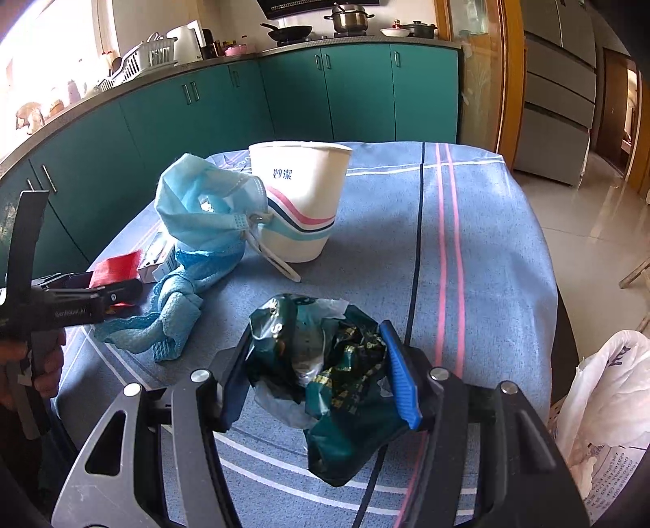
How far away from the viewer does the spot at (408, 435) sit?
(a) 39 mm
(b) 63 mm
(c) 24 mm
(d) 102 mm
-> d
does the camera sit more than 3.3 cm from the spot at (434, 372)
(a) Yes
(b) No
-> a
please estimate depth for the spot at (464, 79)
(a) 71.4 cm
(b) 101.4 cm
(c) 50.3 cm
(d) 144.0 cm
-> b
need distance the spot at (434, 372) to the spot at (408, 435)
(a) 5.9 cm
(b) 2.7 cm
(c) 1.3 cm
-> a
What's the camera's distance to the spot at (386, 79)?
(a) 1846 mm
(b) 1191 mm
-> b
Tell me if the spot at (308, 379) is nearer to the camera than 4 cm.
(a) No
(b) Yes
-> a
